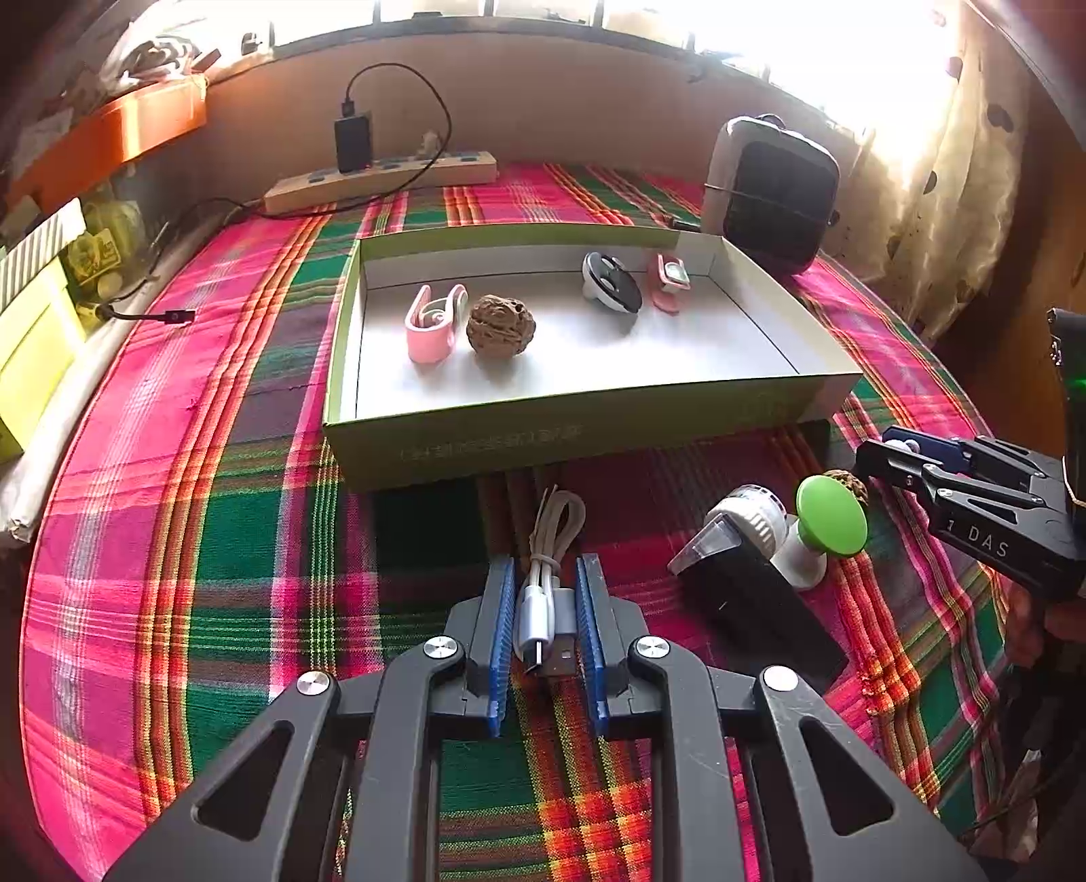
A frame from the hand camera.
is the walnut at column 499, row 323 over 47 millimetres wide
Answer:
No.
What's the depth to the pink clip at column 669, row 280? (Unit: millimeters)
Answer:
220
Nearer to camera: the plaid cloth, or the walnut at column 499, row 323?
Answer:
plaid cloth
